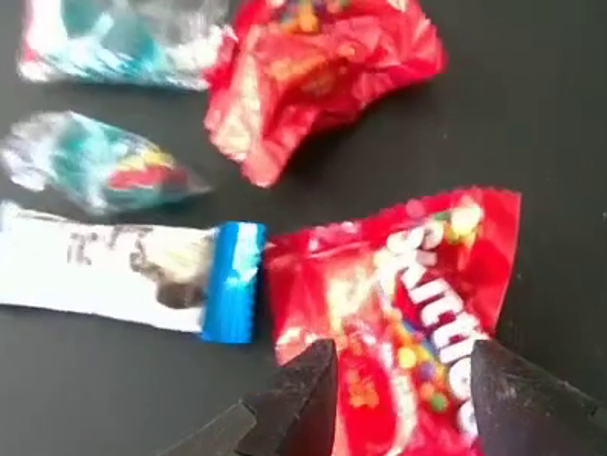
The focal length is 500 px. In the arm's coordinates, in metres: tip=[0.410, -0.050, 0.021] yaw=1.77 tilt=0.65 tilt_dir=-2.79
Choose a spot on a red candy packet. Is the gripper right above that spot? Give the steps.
Red candy packet: at (389, 282)
Where the gripper would land: (412, 373)
Offset right in the picture ≈ -0.005 m
Offset up in the picture ≈ 0.024 m
Picture right, in the arm's axes = (cos(yaw), sin(yaw)) = (cos(1.77), sin(1.77)) = (-0.198, 0.980)
Picture up, in the arm's axes = (-sin(yaw), cos(yaw)) = (-0.980, -0.198)
Move = offset right * picture right + offset up * picture up = -0.005 * (-0.198, 0.980) + 0.024 * (-0.980, -0.198) = (-0.023, -0.010) m
Target = tip + move = (0.410, -0.050) + (-0.023, -0.010) = (0.387, -0.060) m
Length of the move = sqrt((-0.023)^2 + (-0.010)^2) = 0.025 m
Lined up (within 0.02 m)? 0.025 >= 0.02, so no
